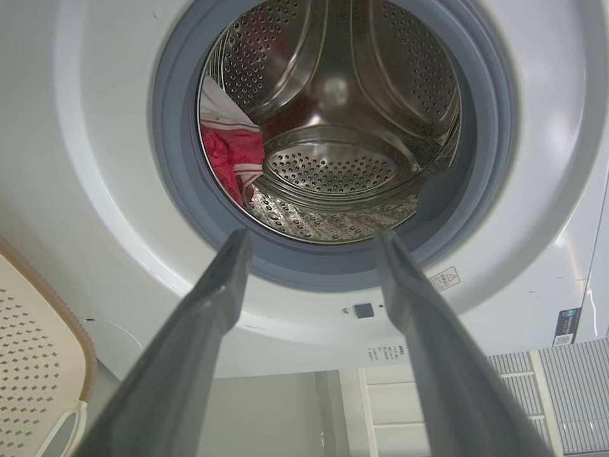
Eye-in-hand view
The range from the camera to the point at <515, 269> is 32.8 cm.
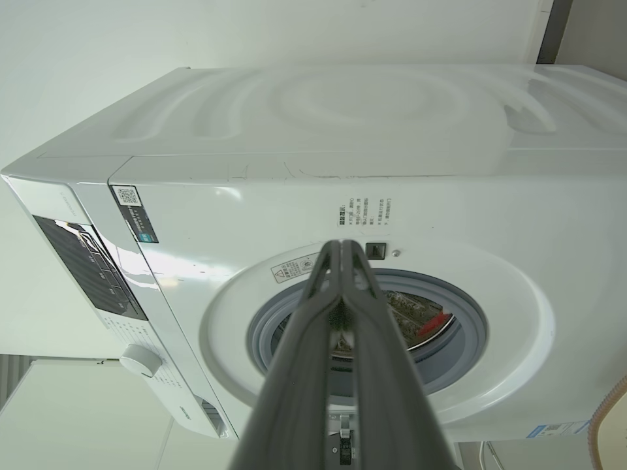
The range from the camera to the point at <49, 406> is 132.1 cm.
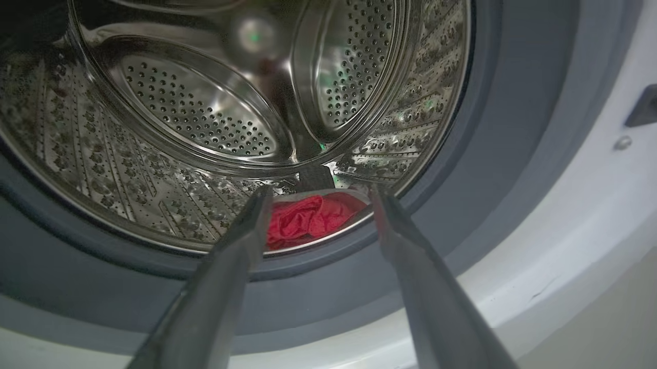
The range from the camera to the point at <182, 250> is 23.3 cm.
